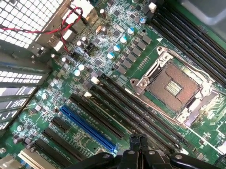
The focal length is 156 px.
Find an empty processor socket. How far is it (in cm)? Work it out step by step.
Location: (174, 85)
Opposite edges: (156, 74), (190, 101)
Apparent size = √((190 − 156)² + (101 − 74)²) = 43 px
True size ≈ 5.8 cm
Depth = focal length × true size / apparent size = 156 × 5.8 / 43 = 21.0 cm
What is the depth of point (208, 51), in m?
0.202
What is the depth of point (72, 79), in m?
0.213
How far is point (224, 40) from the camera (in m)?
0.204
